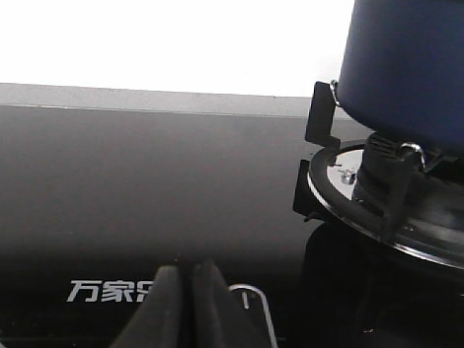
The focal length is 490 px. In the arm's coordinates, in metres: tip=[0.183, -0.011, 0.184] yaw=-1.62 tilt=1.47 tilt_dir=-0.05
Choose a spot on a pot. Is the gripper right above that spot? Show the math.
Pot: pixel (422, 74)
Spot straight below the gripper: below the picture
Error right in the picture ≈ 0.121 m
Error up in the picture ≈ 0.157 m
Picture right, in the arm's axes = (cos(yaw), sin(yaw)) = (cos(-1.62), sin(-1.62)) = (-0.049, -0.999)
Picture up, in the arm's axes = (-sin(yaw), cos(yaw)) = (0.999, -0.049)
Move = error right × picture right + error up × picture up = 0.121 × (-0.049, -0.999) + 0.157 × (0.999, -0.049) = (0.151, -0.129) m
Goal = tip + move = (0.183, -0.011) + (0.151, -0.129) = (0.334, -0.140) m
Distance to move = √(0.151² + (-0.129)²) = 0.199 m
Lined up (within 0.02 m)? 0.199 ≥ 0.02, so no
